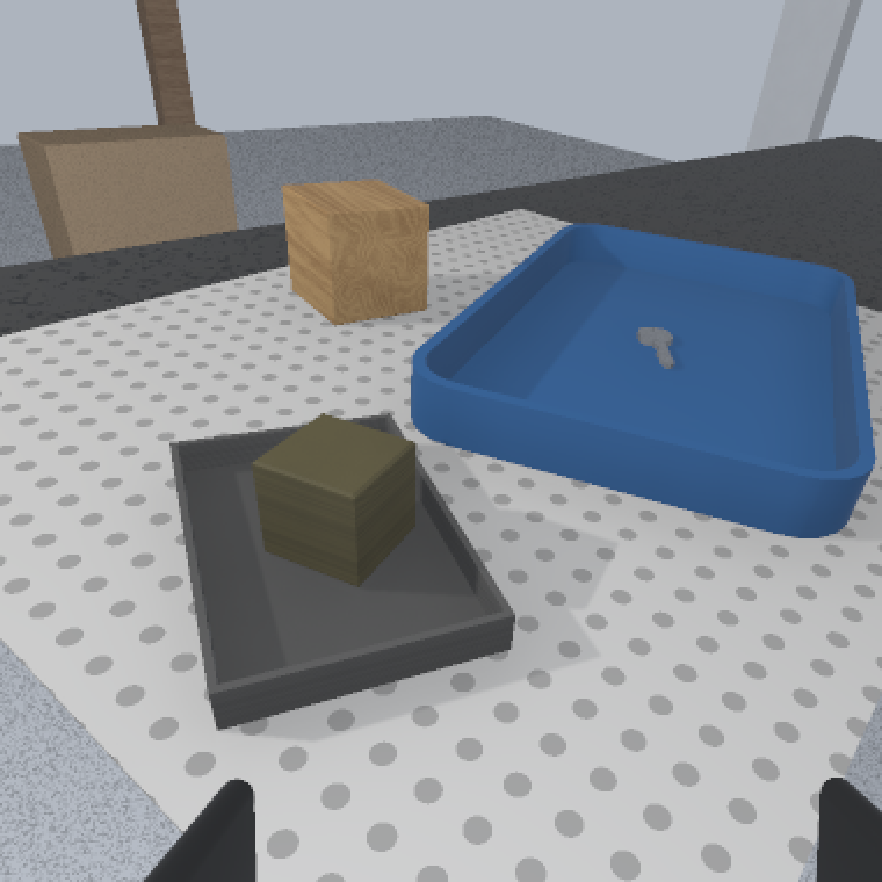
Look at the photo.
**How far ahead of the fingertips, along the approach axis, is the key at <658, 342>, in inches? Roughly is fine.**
13 inches

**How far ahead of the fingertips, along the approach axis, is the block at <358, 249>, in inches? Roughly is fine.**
12 inches

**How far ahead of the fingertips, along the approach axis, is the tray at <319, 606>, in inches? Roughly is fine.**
5 inches

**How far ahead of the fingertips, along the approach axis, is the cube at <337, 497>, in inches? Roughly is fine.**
4 inches

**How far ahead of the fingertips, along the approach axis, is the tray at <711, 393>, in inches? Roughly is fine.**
11 inches

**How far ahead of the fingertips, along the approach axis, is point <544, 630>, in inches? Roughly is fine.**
5 inches

